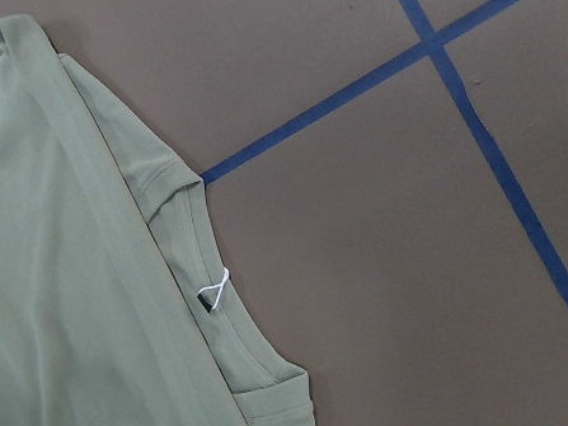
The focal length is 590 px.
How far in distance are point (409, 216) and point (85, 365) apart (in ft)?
0.918

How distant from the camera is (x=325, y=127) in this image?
0.410 m

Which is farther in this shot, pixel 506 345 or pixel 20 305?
pixel 20 305

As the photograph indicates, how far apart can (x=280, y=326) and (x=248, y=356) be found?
0.033 m

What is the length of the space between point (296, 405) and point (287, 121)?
0.197m

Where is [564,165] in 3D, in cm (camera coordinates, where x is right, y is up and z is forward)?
(16.7, 2.8, 36.1)

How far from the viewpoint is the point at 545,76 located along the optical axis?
36.7cm

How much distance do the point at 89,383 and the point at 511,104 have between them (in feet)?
1.210

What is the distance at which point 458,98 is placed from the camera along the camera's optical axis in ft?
1.255

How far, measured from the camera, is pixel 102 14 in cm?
47.7

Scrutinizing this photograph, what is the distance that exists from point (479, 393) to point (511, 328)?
4.5 cm

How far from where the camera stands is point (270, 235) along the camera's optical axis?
0.420 metres

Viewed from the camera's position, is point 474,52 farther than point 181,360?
No

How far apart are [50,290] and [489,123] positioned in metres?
0.362

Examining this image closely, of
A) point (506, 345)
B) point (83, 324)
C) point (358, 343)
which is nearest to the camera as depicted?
point (506, 345)

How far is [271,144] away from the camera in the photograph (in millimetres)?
423

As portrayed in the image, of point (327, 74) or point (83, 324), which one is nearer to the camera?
point (327, 74)

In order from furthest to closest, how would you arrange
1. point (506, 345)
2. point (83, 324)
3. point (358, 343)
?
point (83, 324) → point (358, 343) → point (506, 345)

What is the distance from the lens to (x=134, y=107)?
0.463m

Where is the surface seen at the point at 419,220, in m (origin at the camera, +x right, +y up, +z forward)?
(0.088, -0.005, 0.387)

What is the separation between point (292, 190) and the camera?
416 millimetres

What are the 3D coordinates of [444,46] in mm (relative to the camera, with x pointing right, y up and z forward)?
(103, 107, 387)

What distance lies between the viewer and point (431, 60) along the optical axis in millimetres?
389
